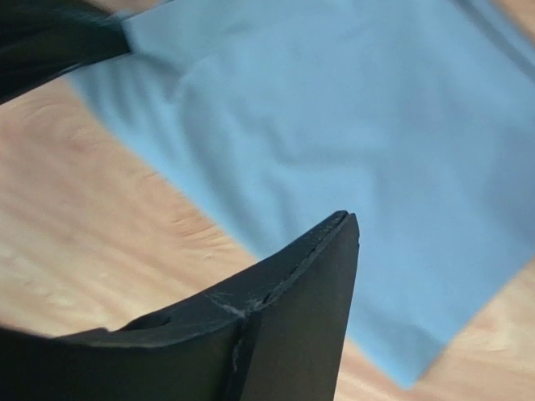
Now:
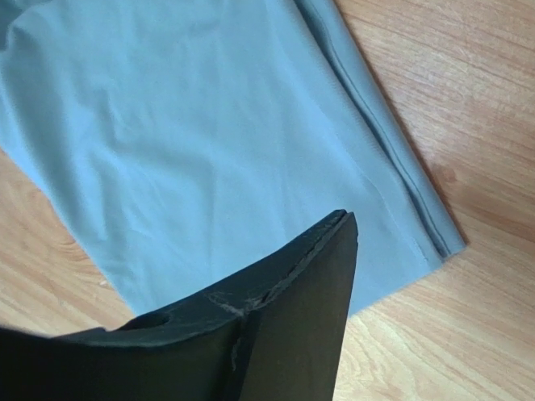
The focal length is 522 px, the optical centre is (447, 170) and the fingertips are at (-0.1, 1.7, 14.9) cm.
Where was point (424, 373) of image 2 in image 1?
[518, 299]
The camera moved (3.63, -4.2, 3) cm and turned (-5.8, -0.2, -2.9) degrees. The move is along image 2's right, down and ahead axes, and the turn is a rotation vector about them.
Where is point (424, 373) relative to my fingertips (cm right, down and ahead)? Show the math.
Same point in image 1: (518, 299)
Lens distortion: small
With the camera's turn undone = (518, 299) rotated by (5.8, 0.2, 2.9) degrees = (513, 248)
Parallax in y = 248 − 373 = -125 px
Pixels from centre = 248 − 170 = 78 px
Depth = (focal length × move down − pixels from centre × move ahead) ÷ parallax = (522 × (-4.2) − 78 × 3) ÷ (-125) = (-2192.4 − 234) ÷ (-125) = -2426.4 ÷ (-125) = 19.4 cm
Right of the camera = (x − centre x) × depth ÷ focal length = (424 − 447) × 19.4 ÷ 522 = -0.9 cm
Down from the camera = (y − centre y) × depth ÷ focal length = (373 − 170) × 19.4 ÷ 522 = 7.5 cm
Offset = (right, down, depth) − fingertips = (-0.9, 7.5, 19.4) − (-0.1, 1.7, 14.9) = (-0.8, 5.8, 4.5) cm
Between the fingers? no
